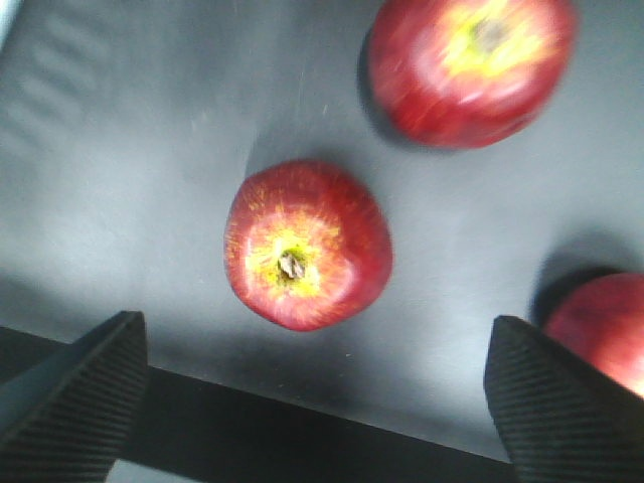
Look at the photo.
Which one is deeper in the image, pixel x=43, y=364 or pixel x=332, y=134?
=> pixel x=332, y=134
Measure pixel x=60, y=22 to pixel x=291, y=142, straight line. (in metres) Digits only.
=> 0.127
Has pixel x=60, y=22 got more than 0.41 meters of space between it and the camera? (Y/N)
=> N
